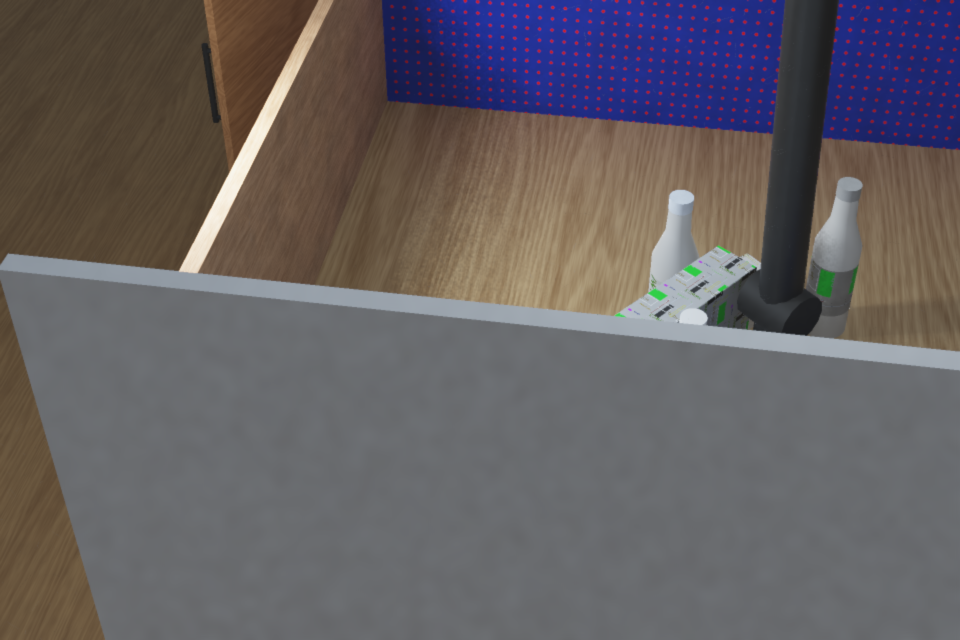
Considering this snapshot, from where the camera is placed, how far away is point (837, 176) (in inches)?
86.42

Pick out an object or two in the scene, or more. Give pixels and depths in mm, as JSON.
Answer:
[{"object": "bottle", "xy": [836, 260], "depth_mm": 1828}]

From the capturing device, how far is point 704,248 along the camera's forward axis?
6.771 ft

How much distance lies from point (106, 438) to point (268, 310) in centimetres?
22.8

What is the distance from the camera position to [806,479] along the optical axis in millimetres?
1109

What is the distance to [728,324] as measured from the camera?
1752 mm

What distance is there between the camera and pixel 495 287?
6.566 ft

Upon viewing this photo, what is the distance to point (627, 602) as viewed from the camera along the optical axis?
1242 millimetres

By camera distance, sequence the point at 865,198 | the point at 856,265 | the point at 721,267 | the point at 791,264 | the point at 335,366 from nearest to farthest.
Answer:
the point at 335,366 → the point at 791,264 → the point at 721,267 → the point at 856,265 → the point at 865,198

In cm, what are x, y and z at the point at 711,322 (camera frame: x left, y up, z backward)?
(-27.6, -0.3, -171.7)

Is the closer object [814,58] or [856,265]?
[814,58]

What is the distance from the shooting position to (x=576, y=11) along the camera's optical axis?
220.0cm

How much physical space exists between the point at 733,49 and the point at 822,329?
520mm

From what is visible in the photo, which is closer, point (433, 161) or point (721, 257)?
point (721, 257)

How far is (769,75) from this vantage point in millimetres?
2217

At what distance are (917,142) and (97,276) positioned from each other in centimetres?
152.7

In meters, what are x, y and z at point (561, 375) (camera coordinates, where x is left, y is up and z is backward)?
(-0.061, -0.042, -1.081)

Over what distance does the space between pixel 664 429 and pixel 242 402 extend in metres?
0.34
